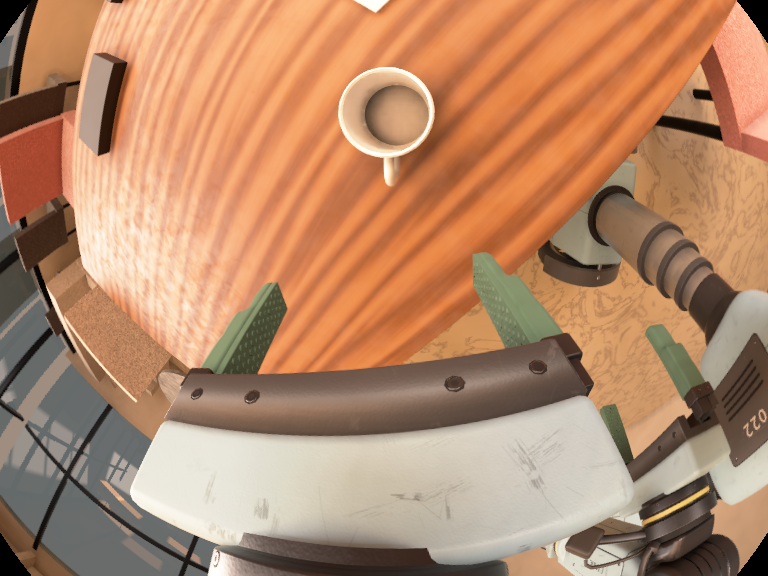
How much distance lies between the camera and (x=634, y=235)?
0.440m

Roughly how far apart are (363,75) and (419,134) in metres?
0.115

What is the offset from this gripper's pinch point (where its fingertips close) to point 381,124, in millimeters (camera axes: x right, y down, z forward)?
(2, -197, 142)

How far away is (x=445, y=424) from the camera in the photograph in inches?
1.92

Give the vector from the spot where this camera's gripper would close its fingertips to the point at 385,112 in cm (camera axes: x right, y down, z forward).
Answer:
(0.7, -20.9, 13.2)

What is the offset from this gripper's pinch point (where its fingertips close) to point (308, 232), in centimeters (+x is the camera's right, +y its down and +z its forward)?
(-11.0, -8.2, 24.9)

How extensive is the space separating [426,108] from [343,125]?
116mm

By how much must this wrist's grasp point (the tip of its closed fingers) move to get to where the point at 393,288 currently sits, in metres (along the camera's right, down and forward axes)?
(0.020, 0.004, 0.281)

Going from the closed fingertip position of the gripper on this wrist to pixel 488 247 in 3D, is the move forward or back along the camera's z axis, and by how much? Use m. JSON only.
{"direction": "forward", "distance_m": 0.215}

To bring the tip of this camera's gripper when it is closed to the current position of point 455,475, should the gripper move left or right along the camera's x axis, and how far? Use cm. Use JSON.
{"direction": "right", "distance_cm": 1.8}

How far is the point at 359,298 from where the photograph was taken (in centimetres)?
45.6

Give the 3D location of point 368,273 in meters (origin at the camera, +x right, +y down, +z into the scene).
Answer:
(-0.024, -0.023, 0.426)

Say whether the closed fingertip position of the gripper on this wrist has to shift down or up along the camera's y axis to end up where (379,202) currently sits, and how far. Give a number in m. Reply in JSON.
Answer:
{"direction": "up", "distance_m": 0.113}

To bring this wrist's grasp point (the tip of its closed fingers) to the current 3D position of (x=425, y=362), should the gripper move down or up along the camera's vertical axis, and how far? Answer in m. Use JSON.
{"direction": "down", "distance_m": 0.021}

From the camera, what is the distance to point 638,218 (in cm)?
43.6

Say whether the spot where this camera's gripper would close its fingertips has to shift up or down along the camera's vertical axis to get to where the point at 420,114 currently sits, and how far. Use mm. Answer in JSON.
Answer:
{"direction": "up", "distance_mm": 204}

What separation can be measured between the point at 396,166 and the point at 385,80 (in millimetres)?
103

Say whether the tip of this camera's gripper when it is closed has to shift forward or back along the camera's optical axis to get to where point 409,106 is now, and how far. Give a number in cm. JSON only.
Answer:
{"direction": "forward", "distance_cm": 12.4}

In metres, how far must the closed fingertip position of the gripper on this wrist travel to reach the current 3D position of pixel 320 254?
0.288

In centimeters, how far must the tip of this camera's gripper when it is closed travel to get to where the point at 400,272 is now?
26.5
